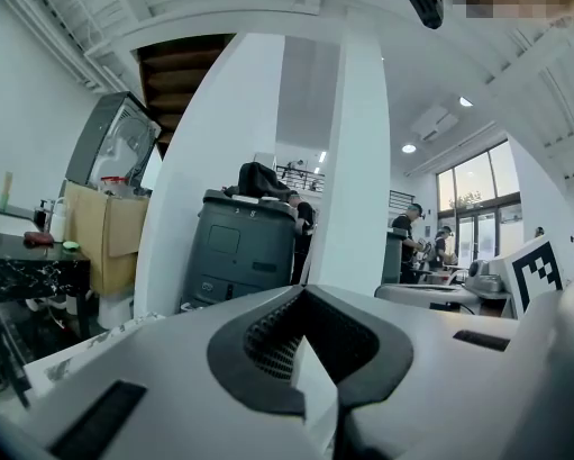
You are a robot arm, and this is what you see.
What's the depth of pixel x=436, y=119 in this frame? around 358.5 cm
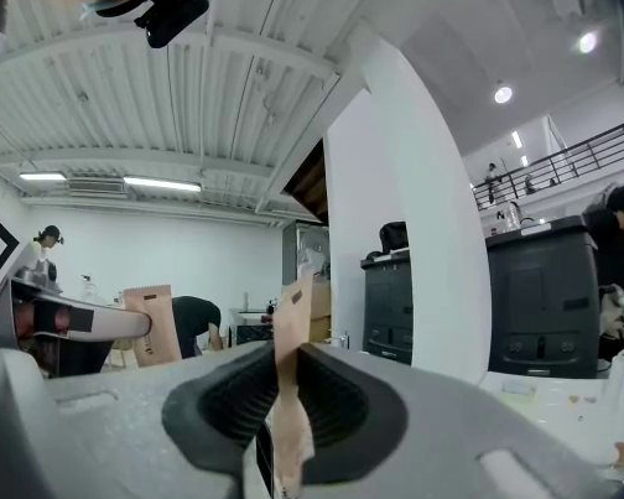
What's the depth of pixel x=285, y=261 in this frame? around 263.8 cm
